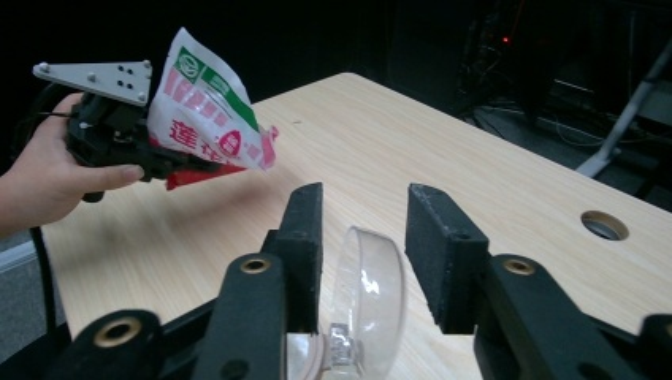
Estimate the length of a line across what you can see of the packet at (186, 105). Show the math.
Actual span ≈ 9.0 cm
Edges: (147, 114), (247, 93)
Span in pixels = sqrt((247 - 147)^2 + (114 - 93)^2) = 102 px
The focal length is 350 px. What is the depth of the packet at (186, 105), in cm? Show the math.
Distance = focal length * actual span / span in pixels = 350 * 9.0 / 102 = 30.9 cm
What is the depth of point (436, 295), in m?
0.081
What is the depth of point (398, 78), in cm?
174.0
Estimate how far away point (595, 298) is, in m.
0.335
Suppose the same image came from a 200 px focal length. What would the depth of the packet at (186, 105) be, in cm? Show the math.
Distance = focal length * actual span / span in pixels = 200 * 9.0 / 102 = 17.6 cm
